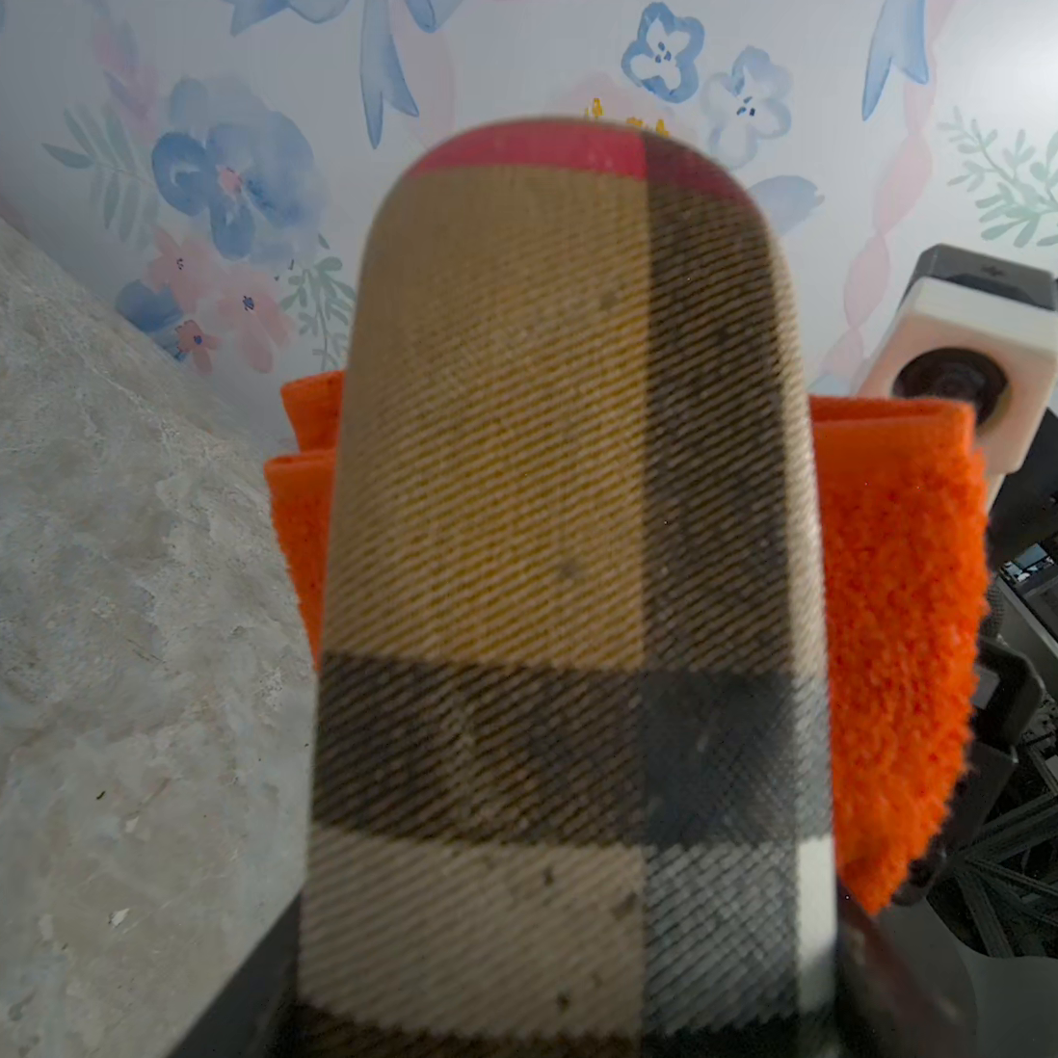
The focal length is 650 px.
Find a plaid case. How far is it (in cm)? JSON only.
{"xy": [570, 888], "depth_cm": 6.1}
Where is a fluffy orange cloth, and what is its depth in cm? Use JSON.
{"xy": [898, 462], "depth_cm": 9.3}
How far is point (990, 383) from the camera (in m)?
0.13
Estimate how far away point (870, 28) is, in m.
0.48
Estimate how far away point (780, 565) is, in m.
0.07
